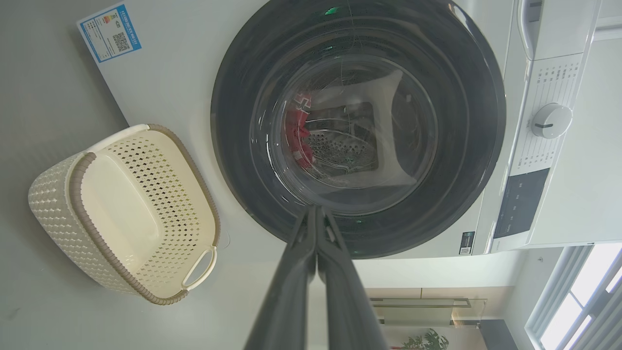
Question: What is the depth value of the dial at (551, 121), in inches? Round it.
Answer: 13 inches

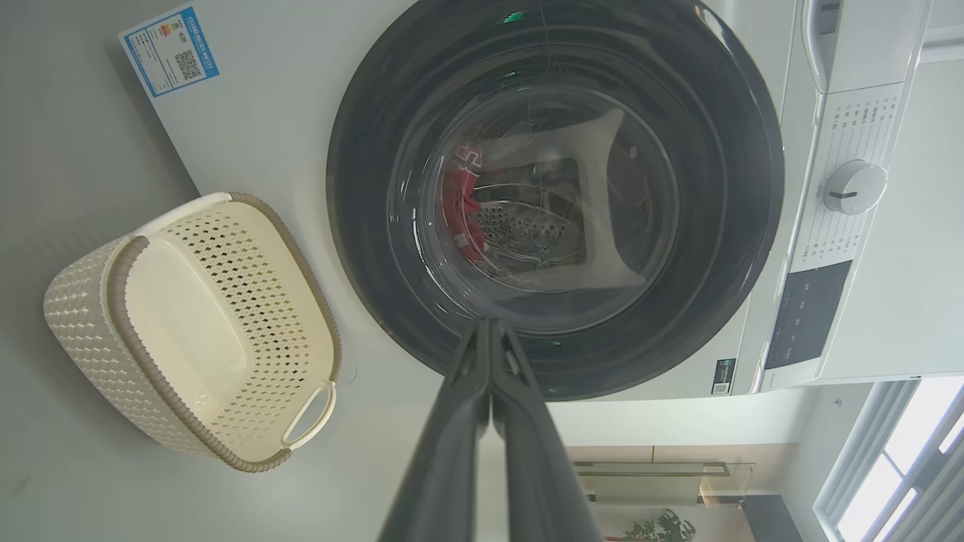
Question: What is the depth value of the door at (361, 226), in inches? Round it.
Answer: 16 inches

